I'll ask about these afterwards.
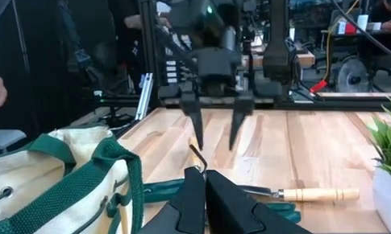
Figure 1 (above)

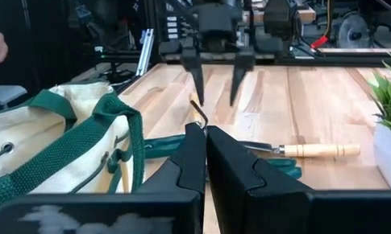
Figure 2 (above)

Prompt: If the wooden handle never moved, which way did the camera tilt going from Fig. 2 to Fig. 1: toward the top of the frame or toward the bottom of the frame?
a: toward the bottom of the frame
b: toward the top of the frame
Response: b

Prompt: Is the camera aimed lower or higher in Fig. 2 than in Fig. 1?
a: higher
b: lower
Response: b

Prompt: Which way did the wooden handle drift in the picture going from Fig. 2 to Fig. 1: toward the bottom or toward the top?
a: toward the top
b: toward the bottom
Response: b

